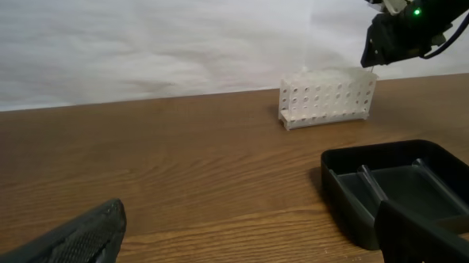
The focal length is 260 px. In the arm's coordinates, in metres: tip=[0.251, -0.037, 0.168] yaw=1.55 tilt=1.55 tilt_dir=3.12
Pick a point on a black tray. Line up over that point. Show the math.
Black tray: pixel (409, 174)
Going straight down, the gripper lands: below the image
Error right in the image ≈ 0.221 m
Error up in the image ≈ 0.240 m
Image right, in the arm's axes = (cos(yaw), sin(yaw)) = (cos(1.55), sin(1.55)) = (0.021, 1.000)
Image up, in the arm's axes = (-sin(yaw), cos(yaw)) = (-1.000, 0.021)
Move = error right * image right + error up * image up = 0.221 * (0.021, 1.000) + 0.240 * (-1.000, 0.021) = (-0.235, 0.226) m
Target = tip + move = (0.251, -0.037) + (-0.235, 0.226) = (0.016, 0.189) m
Distance to move = sqrt((-0.235)^2 + 0.226^2) = 0.326 m
Lined up before the move (within 0.02 m)? 0.326 >= 0.02, so no
